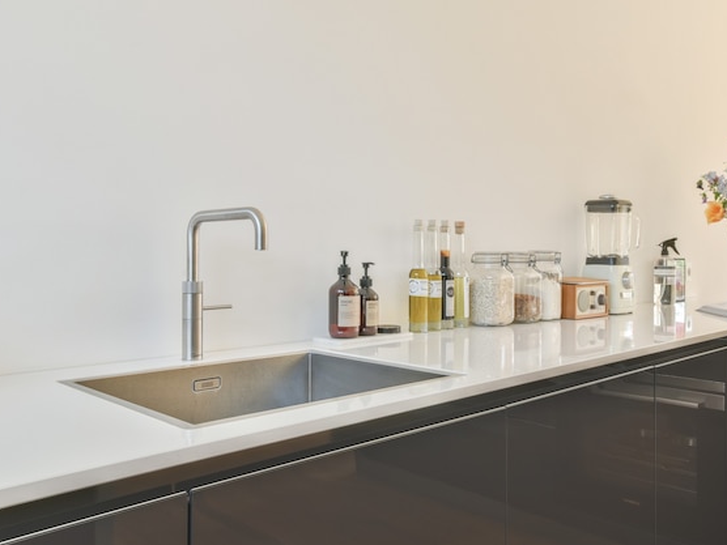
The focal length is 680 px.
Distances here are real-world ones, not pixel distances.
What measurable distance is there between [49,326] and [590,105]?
207cm

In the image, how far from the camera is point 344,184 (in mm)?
1755

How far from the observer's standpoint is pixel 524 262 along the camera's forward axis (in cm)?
215

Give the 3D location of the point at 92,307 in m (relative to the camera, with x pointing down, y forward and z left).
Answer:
(0.07, 1.32, 0.52)

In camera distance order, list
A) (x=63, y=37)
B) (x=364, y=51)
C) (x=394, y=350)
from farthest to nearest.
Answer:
(x=364, y=51)
(x=394, y=350)
(x=63, y=37)

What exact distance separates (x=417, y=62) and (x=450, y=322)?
74 centimetres

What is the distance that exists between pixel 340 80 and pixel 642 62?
1.70 m

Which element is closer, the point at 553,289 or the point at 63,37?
the point at 63,37

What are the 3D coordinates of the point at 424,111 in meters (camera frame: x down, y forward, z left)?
(-0.46, 1.96, -0.17)

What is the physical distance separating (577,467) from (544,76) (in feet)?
4.90

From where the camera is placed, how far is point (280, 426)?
0.85 metres

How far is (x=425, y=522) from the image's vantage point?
3.35 ft

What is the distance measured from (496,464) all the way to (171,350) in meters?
0.71

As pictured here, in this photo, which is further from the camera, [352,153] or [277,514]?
[352,153]

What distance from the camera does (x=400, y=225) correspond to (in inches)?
74.9

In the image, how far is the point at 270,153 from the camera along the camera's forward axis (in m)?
1.59

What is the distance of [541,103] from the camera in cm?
237

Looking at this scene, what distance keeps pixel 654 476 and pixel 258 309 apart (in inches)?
39.5

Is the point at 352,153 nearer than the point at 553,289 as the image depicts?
Yes

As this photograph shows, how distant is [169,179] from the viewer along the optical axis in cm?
142

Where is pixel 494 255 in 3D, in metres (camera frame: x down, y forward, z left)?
(-0.05, 2.04, -0.39)

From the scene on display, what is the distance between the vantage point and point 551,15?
94.8 inches

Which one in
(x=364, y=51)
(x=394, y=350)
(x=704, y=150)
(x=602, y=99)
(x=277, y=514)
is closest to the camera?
(x=277, y=514)
